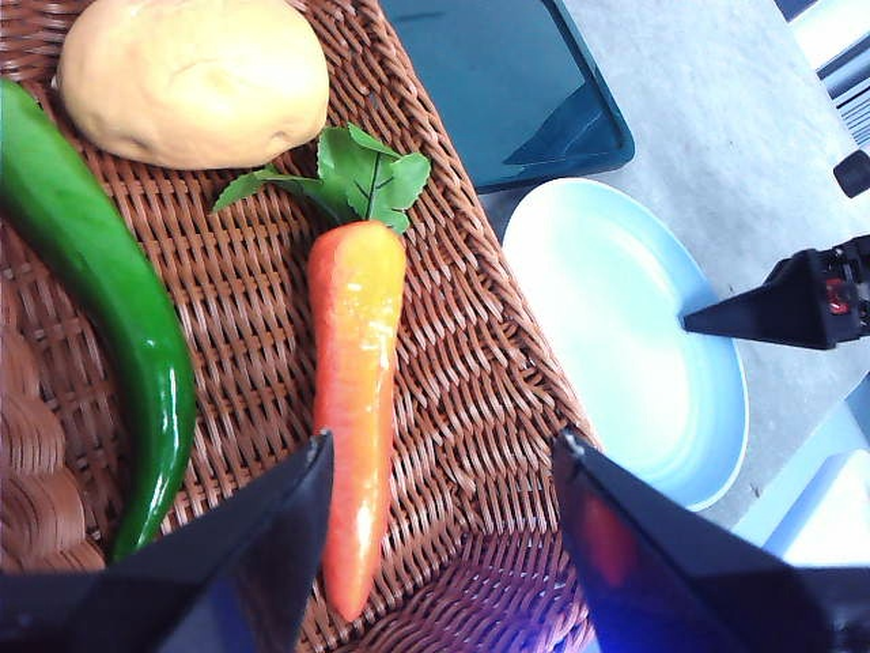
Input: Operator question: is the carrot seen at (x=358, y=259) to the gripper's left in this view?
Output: Yes
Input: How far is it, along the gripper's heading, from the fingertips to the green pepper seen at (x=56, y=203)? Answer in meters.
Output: Approximately 0.083 m
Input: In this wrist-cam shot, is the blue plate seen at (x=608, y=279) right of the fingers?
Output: Yes
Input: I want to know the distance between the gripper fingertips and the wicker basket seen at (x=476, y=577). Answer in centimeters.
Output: Approximately 3.3 cm
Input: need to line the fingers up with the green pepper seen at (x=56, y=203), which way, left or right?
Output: Left
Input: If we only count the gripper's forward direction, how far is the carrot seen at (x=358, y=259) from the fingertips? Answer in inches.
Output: Approximately 4.7 in
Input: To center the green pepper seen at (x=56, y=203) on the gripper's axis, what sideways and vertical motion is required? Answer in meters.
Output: Left: 0.118 m, then up: 0.041 m
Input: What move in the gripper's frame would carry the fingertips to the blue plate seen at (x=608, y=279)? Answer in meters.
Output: Right: 0.105 m, then down: 0.040 m, then forward: 0.282 m
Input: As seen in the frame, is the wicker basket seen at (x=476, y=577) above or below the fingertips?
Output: Below
